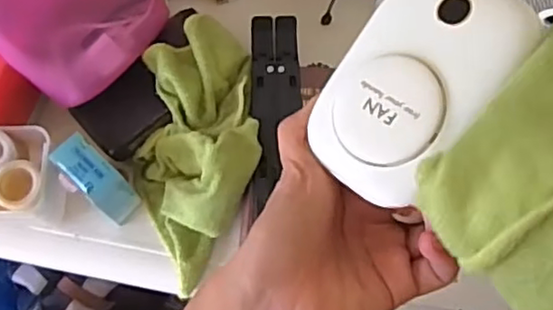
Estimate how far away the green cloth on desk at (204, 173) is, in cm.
57.4
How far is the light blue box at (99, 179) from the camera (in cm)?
55.8
